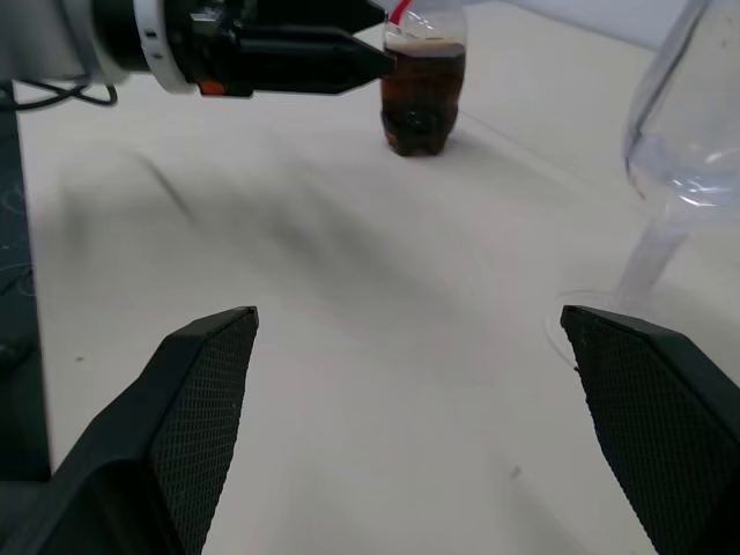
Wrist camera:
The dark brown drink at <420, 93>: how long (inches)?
approx. 3.4in
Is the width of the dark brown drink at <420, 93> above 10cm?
no
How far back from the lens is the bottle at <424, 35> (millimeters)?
approx. 338mm
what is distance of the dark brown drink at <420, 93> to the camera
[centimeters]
approx. 35.3cm
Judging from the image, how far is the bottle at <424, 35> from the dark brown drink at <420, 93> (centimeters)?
approx. 4.1cm
